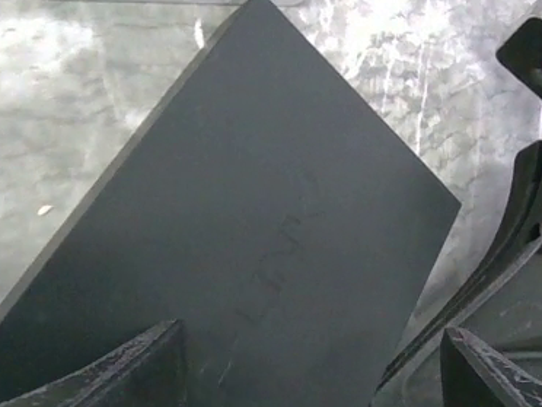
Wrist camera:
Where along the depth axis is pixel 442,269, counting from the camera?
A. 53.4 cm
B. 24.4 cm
B

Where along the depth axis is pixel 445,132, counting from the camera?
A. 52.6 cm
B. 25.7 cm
B

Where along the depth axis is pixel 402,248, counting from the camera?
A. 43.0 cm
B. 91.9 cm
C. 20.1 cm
C

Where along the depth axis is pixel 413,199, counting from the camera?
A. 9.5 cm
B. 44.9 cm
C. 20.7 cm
C

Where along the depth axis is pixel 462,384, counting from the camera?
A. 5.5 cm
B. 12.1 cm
B

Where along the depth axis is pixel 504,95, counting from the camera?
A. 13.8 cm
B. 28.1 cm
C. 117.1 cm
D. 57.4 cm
B

